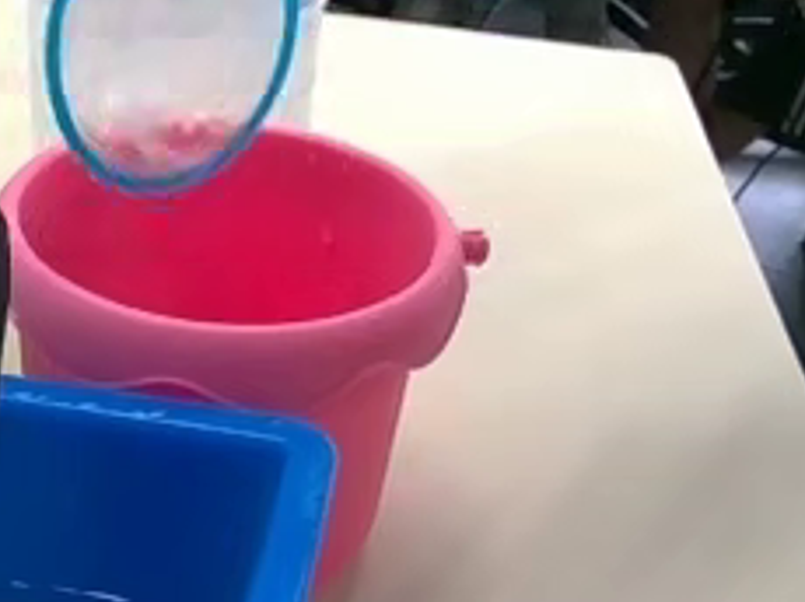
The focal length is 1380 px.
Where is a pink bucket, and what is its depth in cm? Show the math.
Position in the image: (295, 285)
Opposite edges: (51, 155), (399, 403)
Span in pixels = √((399 - 51)² + (403 - 155)²) = 427 px
Actual span ≈ 10.2 cm
Distance from the camera = focal length · actual span / span in pixels = 1380 · 10.2 / 427 = 33.0 cm
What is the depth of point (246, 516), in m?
0.272
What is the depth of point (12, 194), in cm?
31.2
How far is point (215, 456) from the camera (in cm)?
26.8
